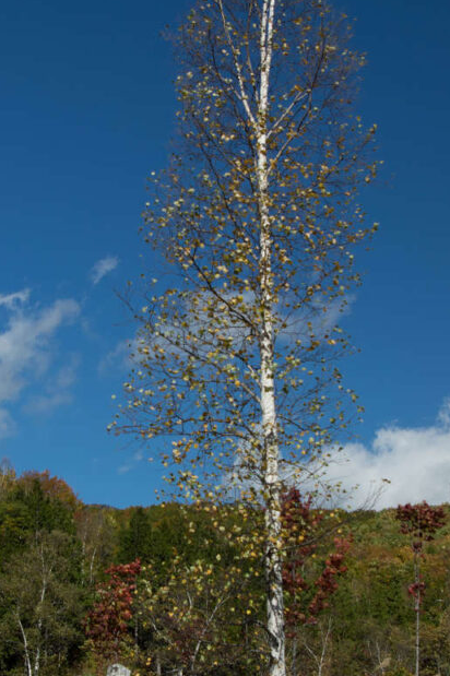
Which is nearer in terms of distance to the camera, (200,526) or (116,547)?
(200,526)

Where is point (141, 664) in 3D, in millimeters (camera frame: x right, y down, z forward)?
(-1751, 6911, 12916)

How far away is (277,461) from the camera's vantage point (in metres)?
8.79

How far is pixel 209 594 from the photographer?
8.16 m

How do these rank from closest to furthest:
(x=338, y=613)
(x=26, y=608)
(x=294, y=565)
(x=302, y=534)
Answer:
1. (x=302, y=534)
2. (x=294, y=565)
3. (x=26, y=608)
4. (x=338, y=613)

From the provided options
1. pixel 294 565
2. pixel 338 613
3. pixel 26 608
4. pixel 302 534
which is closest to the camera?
pixel 302 534

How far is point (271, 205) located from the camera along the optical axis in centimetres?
1015

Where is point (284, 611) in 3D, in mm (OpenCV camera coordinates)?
(790, 3629, 8326)

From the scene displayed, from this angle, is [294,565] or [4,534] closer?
[294,565]

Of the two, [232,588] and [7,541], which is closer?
[232,588]

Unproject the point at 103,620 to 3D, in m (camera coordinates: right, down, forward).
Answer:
(-7.93, 18.53, 40.06)

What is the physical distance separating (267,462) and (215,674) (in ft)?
9.77

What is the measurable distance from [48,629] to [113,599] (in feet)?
40.4

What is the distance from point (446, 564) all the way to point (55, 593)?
107 ft

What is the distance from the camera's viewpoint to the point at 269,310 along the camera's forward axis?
9.45 m

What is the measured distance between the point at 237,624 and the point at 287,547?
4.36 feet

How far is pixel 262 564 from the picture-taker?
8496mm

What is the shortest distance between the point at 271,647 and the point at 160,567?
2128mm

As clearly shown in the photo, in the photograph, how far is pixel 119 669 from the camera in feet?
47.5

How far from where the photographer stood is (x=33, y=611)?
1749 inches

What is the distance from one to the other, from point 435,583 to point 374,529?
1758cm

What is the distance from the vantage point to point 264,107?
11.1 meters

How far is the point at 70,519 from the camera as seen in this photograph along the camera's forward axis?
218 feet
